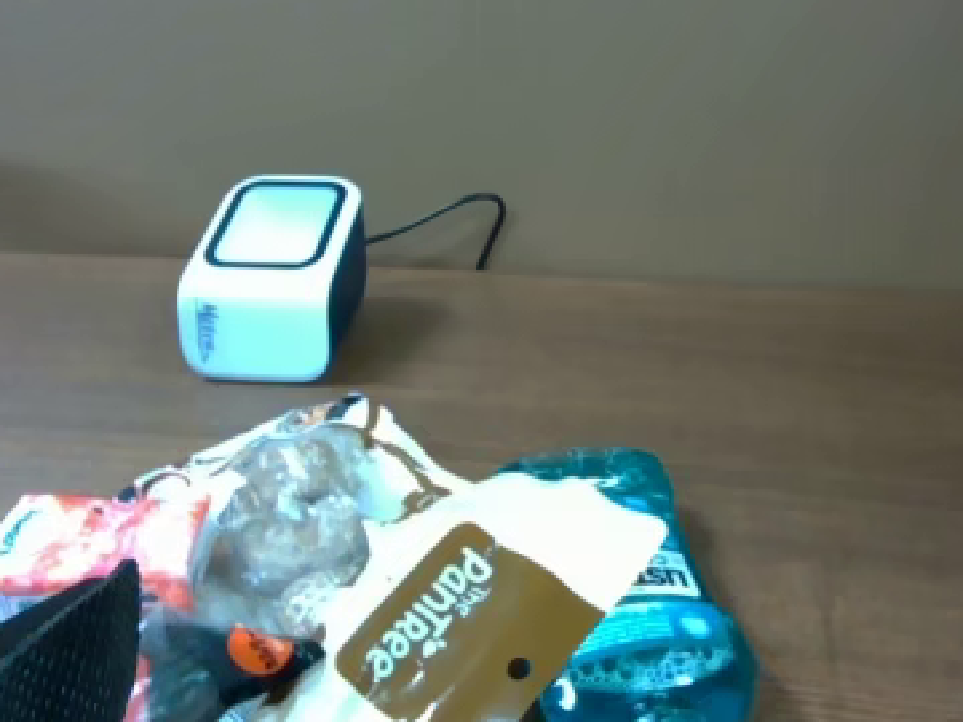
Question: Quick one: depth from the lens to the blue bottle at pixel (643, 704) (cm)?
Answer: Approximately 26.8 cm.

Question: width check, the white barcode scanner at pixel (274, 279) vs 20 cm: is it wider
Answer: No.

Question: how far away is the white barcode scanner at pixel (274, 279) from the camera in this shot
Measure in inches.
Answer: The depth is 19.1 in.

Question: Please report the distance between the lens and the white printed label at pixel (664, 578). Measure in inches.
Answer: I'd estimate 12.0 in.

